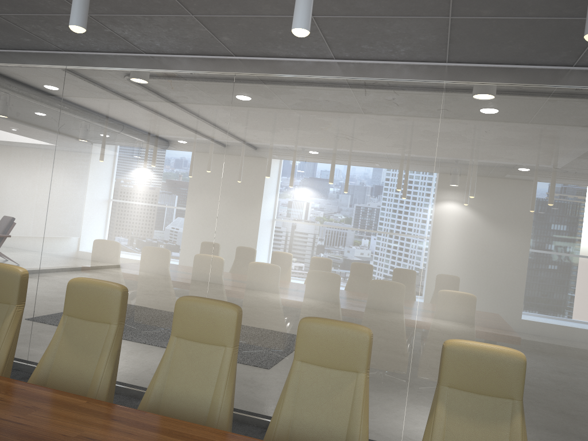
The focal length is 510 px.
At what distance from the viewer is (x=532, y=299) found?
4.23m

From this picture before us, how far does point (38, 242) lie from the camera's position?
5560mm

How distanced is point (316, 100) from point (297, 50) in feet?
1.57

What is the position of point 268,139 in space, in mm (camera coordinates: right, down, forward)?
(-246, -784, 4912)

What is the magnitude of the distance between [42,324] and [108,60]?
9.57 feet

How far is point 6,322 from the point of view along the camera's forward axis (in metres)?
3.42

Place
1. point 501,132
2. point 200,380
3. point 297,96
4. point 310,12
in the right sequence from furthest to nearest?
point 297,96 → point 501,132 → point 200,380 → point 310,12

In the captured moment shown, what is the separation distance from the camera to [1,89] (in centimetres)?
579

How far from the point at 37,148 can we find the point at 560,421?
18.9 feet

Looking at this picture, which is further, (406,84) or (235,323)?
(406,84)

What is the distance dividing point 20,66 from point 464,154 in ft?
16.0

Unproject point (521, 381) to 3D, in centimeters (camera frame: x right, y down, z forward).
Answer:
(119, 84, 267)

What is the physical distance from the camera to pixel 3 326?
3.41 meters

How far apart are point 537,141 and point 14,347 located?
4.29m

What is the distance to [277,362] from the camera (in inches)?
188

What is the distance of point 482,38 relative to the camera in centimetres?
385

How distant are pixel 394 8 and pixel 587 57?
1664mm

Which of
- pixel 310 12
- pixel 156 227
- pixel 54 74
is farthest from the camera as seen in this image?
pixel 54 74

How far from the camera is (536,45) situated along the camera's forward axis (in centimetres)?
387

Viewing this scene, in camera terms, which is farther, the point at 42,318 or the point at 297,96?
the point at 42,318

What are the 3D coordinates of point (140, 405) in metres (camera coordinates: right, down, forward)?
(-0.91, 1.10, 3.02)

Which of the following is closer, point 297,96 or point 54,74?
point 297,96

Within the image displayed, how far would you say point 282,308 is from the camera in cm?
479
